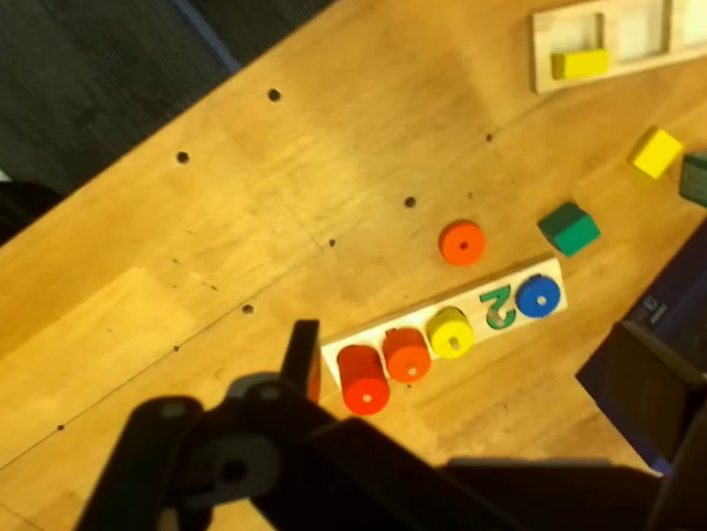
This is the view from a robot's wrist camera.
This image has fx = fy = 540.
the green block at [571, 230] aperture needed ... 4cm
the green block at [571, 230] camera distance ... 42cm
